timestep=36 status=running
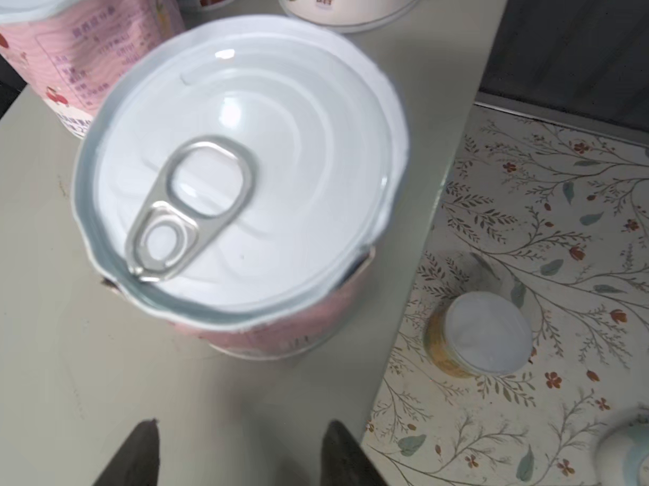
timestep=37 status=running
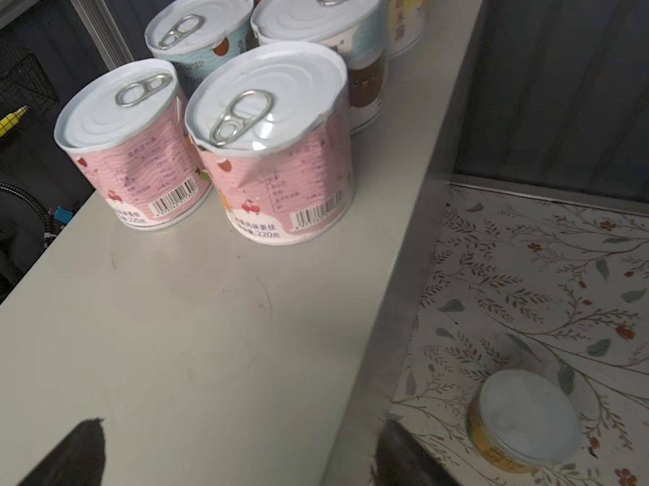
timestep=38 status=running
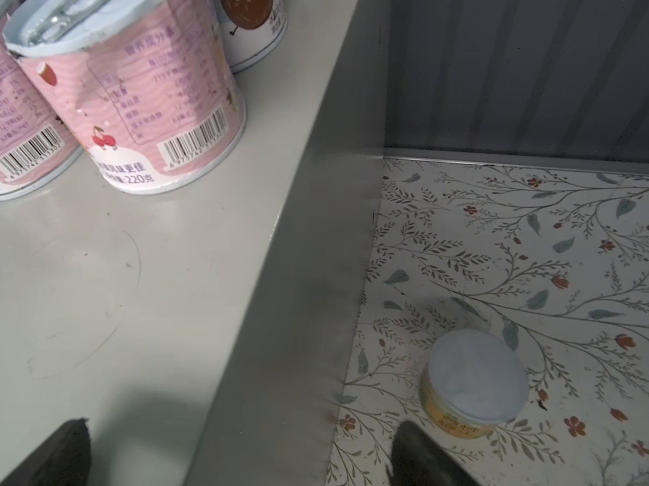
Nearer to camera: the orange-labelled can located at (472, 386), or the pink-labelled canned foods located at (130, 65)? the pink-labelled canned foods
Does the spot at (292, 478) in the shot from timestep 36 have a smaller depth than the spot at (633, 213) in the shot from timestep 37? yes
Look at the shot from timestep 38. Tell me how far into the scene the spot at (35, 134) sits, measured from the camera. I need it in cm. 14 centimeters
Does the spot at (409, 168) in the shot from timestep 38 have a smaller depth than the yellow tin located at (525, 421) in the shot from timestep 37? no
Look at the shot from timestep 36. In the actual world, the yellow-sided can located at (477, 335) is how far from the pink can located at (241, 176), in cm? 37 centimeters
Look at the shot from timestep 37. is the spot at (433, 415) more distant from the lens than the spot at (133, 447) yes
